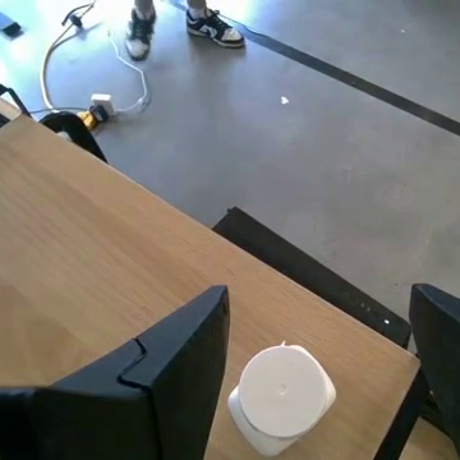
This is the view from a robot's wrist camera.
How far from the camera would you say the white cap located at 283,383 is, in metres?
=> 0.183 m
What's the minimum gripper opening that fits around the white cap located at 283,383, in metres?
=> 0.039 m
